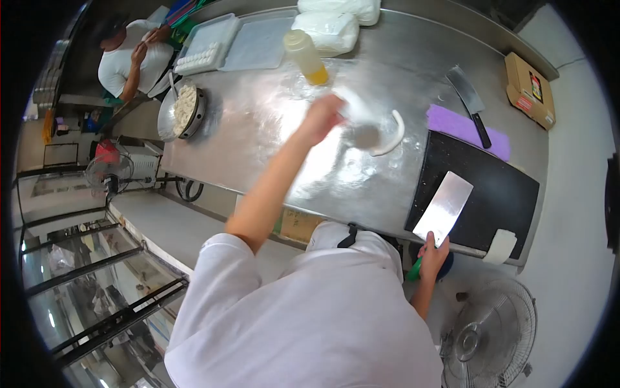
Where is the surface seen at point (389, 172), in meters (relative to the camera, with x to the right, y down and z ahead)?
(0.213, -0.091, 0.562)

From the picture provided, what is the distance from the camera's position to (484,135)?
0.438 metres

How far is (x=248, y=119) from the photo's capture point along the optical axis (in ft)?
2.092

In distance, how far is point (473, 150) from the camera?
1.489 ft

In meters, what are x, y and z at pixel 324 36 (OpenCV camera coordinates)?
(0.018, -0.496, 0.436)

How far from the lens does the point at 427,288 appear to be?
414 millimetres

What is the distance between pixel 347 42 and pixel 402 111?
27.3 centimetres

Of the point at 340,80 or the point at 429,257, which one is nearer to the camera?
the point at 429,257

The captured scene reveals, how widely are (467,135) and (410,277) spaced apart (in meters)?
0.467

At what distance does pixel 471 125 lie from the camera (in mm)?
453

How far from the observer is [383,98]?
0.531 metres

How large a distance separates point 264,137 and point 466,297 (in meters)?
1.197

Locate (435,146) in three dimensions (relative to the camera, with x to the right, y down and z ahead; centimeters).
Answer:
(34.4, -16.6, 49.1)

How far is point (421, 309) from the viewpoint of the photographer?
0.414 metres

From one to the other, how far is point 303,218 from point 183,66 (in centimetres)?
124.1

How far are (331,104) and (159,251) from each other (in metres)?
1.207

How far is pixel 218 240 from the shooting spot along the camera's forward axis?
27.4cm

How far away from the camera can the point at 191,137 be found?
0.714 metres

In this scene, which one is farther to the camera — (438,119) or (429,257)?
(438,119)

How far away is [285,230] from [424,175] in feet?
3.933
